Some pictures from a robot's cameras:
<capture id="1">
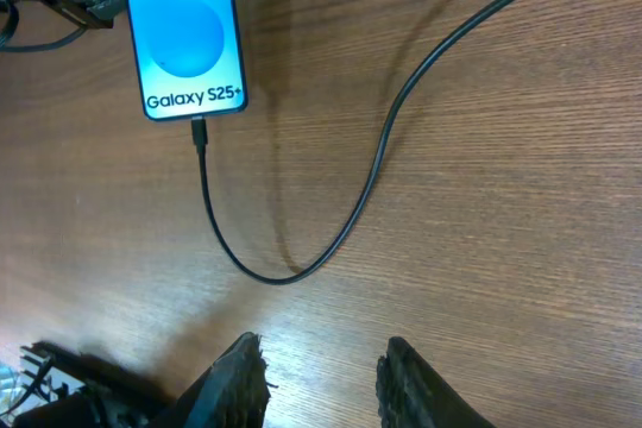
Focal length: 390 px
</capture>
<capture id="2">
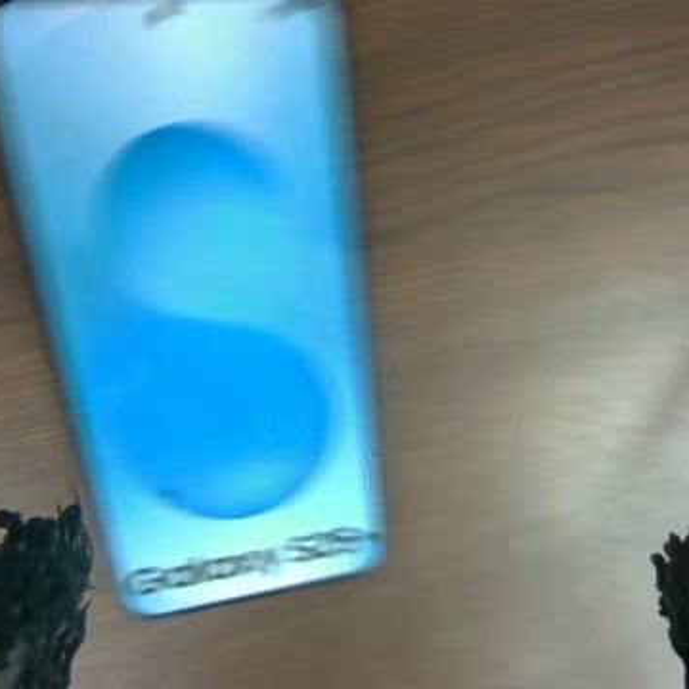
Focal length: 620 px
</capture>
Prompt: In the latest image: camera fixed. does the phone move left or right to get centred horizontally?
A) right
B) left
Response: A) right

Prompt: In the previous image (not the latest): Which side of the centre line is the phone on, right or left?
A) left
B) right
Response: A) left

